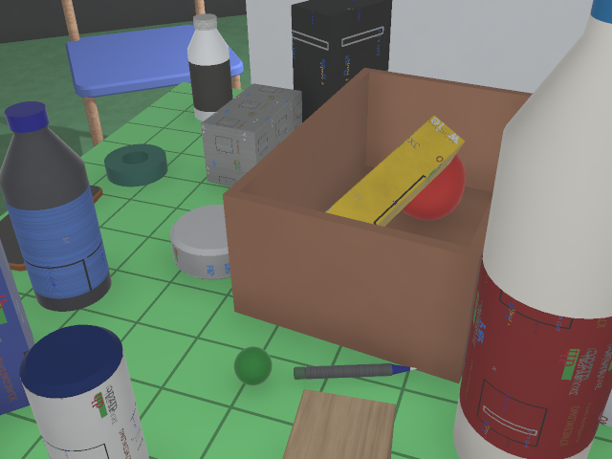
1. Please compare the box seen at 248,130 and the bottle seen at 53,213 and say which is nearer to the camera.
The bottle
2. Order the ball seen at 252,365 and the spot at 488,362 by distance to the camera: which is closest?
The spot at 488,362
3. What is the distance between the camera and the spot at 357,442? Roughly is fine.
About 0.39 m
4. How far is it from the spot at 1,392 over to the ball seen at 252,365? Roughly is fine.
About 0.18 m
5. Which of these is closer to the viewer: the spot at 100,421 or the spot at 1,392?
The spot at 100,421
